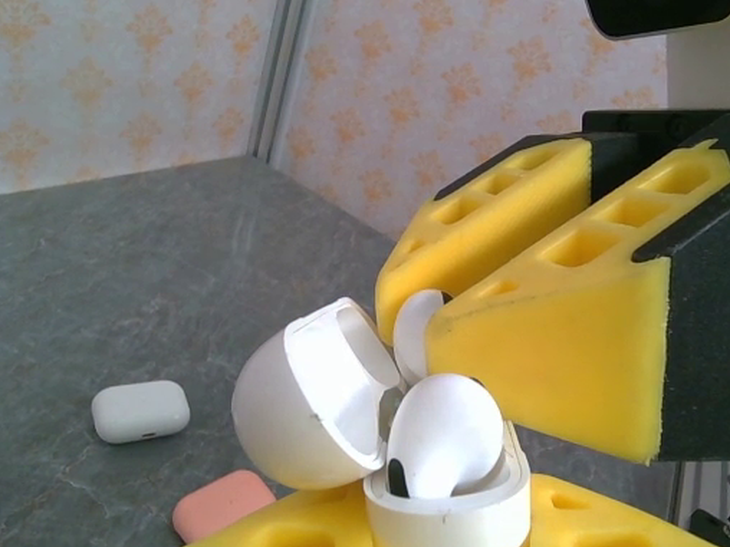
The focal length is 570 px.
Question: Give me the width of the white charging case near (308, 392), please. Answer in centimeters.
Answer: 2.0

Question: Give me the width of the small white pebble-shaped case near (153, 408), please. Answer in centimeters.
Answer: 4.0

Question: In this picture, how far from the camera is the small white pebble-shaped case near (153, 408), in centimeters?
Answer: 39.2

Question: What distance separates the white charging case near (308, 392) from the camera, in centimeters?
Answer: 6.4

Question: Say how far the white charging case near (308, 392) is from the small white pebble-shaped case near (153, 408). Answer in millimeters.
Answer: 385

